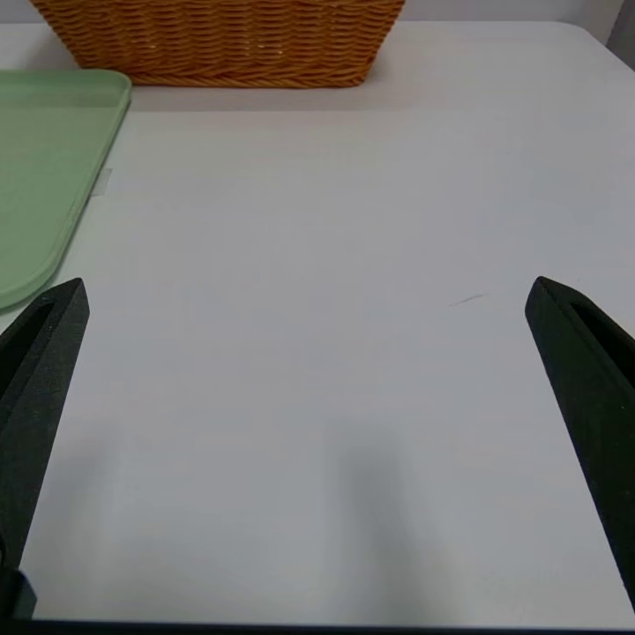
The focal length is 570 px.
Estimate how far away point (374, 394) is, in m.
0.227
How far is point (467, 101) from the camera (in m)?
0.421
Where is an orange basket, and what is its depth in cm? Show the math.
Pixel: (178, 42)
Opposite edges: (65, 44), (380, 44)
Size in the image = 380 - 65 = 315 px
Actual size: about 23.1 cm
Distance = focal length * actual size / size in the image = 570 * 23.1 / 315 = 41.8 cm
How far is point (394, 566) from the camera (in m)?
0.178
